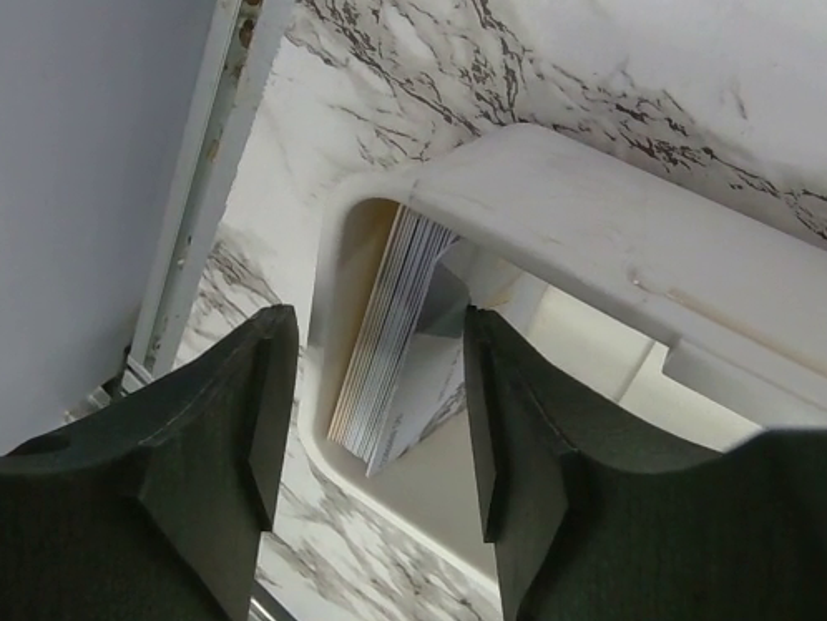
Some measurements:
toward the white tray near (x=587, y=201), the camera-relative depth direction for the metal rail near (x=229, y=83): closer
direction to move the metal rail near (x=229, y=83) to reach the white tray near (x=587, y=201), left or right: right
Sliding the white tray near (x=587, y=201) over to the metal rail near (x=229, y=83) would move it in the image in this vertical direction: up.
